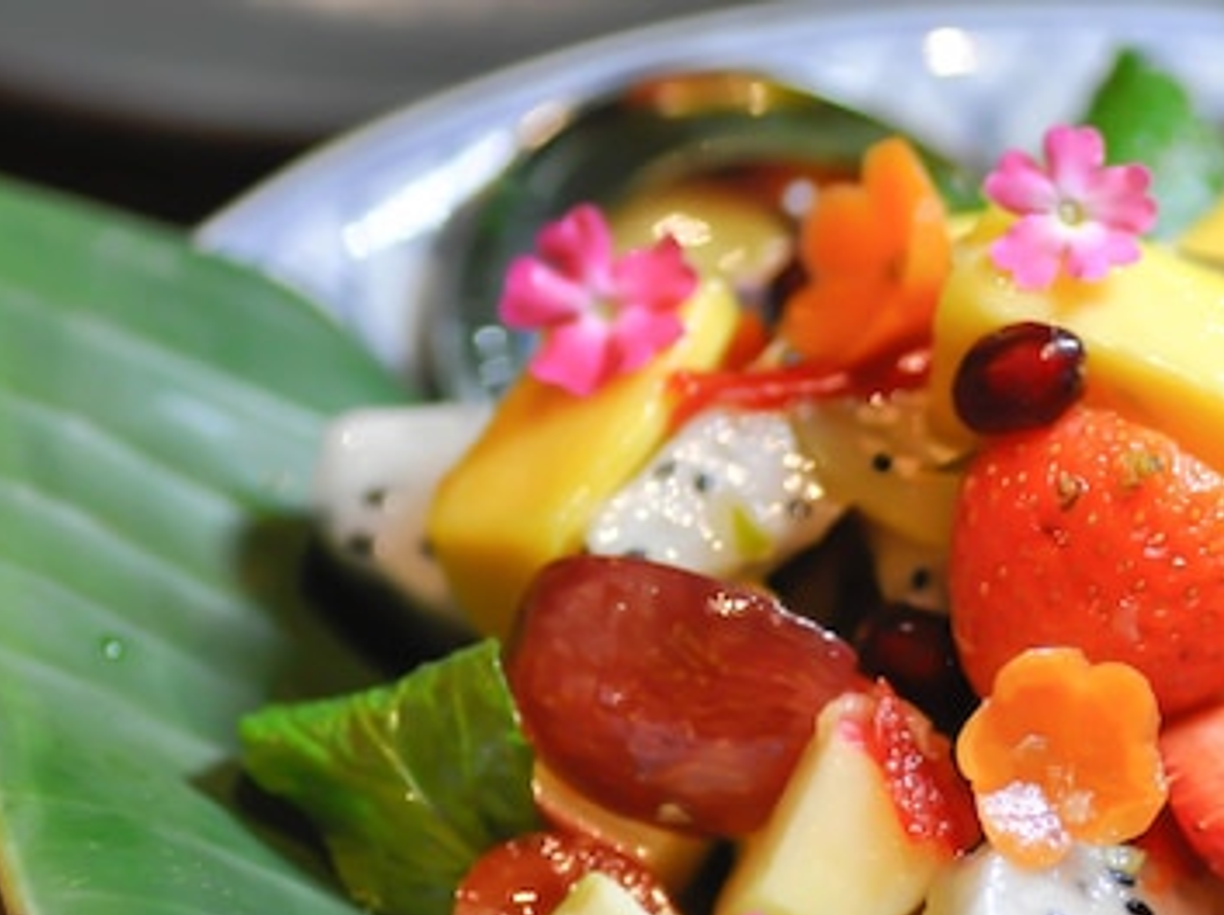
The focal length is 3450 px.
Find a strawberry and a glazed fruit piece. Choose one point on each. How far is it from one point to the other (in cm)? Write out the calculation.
Strawberry: pixel (1118, 559), depth ≈ 28.9 cm
Glazed fruit piece: pixel (670, 691), depth ≈ 29.7 cm
Offset across the image ≈ 4.0 cm
Depth offset = 29.7 - 28.9 = 0.8 cm
Distance = sqrt(offset across the image^2 + depth offset^2) = sqrt(4.0^2 + 0.8^2) = 4.1 cm
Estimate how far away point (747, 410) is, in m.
0.32
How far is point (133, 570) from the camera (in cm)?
33.0
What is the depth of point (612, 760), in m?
0.30
